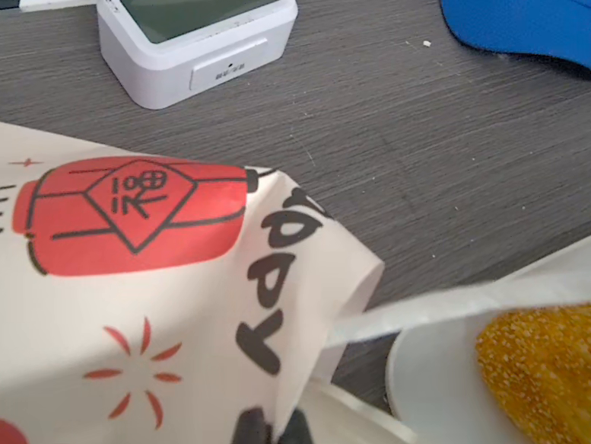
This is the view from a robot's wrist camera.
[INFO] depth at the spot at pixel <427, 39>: 452mm
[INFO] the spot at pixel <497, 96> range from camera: 433mm
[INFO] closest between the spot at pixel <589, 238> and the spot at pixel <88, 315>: the spot at pixel <88, 315>
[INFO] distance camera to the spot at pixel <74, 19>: 365mm
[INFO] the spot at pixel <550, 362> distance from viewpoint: 274mm
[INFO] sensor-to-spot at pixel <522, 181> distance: 389mm
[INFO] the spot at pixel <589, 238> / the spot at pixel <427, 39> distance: 203mm
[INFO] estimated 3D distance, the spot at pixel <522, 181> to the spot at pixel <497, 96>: 84mm
